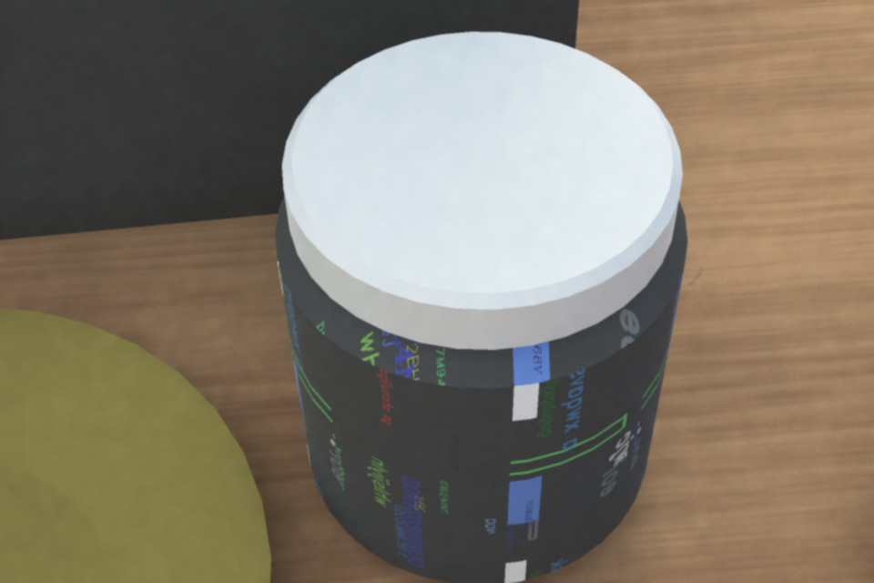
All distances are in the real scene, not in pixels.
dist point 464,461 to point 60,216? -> 16.7 cm.
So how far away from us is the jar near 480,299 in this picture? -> 22.0 cm.
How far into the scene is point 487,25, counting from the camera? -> 33.0 cm.
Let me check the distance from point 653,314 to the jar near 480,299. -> 3.9 cm.
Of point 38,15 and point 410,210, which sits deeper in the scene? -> Point 38,15.
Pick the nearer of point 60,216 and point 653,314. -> Point 653,314.
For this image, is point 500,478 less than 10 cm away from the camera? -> No.
